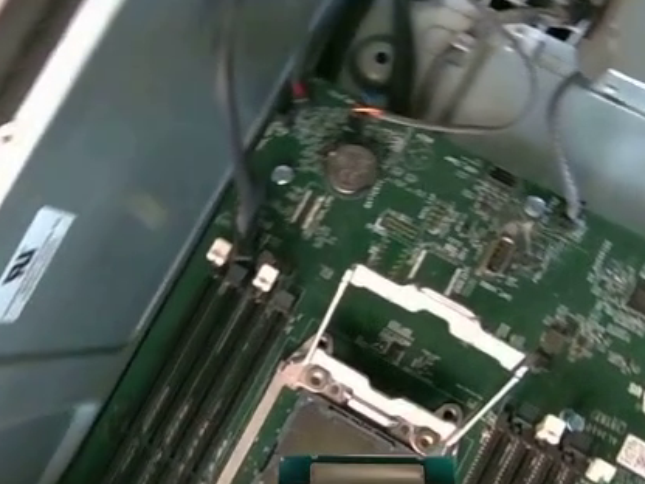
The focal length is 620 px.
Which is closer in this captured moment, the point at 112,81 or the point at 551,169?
the point at 112,81

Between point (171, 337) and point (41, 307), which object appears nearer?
point (41, 307)

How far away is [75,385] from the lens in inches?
8.20

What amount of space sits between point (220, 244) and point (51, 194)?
98mm

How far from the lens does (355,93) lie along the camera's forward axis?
0.892 ft

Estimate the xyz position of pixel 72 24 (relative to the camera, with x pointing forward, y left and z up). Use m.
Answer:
(0.104, 0.043, 0.038)

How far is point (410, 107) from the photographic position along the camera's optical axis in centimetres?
27.0

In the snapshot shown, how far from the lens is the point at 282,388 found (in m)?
0.24

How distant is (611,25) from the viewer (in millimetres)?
172

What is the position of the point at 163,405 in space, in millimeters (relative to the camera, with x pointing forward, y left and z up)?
(237, 62, -63)

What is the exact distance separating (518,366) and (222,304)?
11.5 centimetres

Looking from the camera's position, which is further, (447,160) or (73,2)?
(447,160)

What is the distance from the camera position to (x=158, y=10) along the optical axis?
139 mm

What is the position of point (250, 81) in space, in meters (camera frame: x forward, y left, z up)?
(0.217, 0.026, 0.057)

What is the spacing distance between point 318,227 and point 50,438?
128mm

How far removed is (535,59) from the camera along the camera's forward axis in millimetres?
269

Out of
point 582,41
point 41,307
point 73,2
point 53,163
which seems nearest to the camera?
point 73,2

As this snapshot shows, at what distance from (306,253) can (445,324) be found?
61 mm

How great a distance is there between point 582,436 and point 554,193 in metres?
0.09

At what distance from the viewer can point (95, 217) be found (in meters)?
0.16

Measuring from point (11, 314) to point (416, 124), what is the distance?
153 mm

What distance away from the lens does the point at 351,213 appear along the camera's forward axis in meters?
0.25

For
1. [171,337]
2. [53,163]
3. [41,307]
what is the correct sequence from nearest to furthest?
1. [53,163]
2. [41,307]
3. [171,337]
